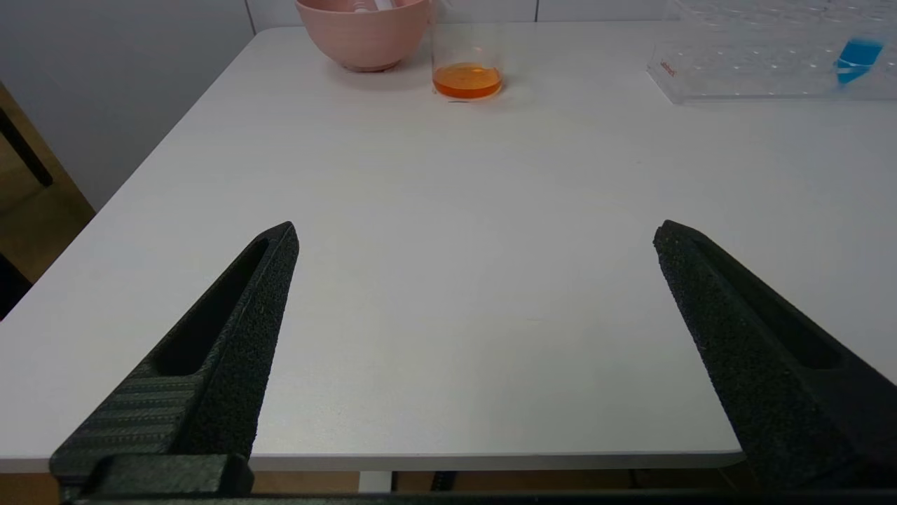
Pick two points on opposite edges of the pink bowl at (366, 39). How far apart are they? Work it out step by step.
Real size ≈ 12.0 cm
Opposite edges: (310, 35), (422, 35)
Size in pixels = 422 - 310 = 112 px
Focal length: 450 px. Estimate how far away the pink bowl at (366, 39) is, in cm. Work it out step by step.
Depth = focal length × real size / size in pixels = 450 × 12.0 / 112 = 48.2 cm
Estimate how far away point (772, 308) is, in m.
0.086
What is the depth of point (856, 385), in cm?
7.0
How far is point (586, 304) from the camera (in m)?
0.271
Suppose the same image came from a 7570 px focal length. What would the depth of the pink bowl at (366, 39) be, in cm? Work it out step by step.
Depth = focal length × real size / size in pixels = 7570 × 12.0 / 112 = 811.1 cm
